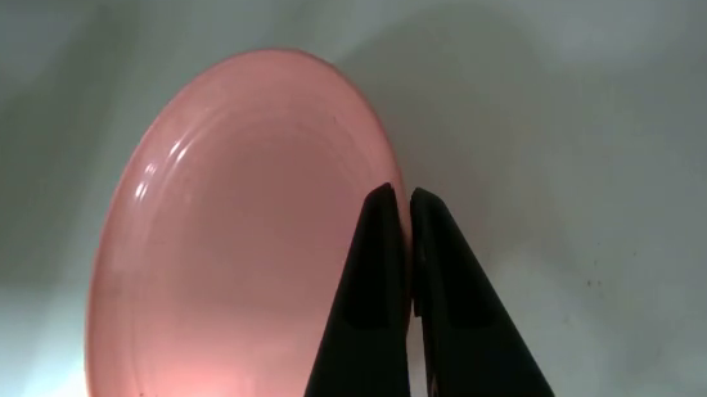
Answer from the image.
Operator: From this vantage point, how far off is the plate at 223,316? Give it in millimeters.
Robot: The distance between the lens and the plate at 223,316 is 167 millimeters.
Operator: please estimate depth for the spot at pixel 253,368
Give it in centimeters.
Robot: The spot at pixel 253,368 has a depth from the camera of 15.7 centimeters.
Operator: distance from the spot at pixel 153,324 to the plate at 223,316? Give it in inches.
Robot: The distance from the spot at pixel 153,324 to the plate at 223,316 is 1.4 inches.
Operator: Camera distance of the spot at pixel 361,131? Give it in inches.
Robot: From the viewpoint of this photo, the spot at pixel 361,131 is 5.3 inches away.
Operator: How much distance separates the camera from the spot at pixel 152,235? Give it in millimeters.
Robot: The spot at pixel 152,235 sits 186 millimeters from the camera.
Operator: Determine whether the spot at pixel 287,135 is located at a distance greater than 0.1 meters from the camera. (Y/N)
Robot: Y.
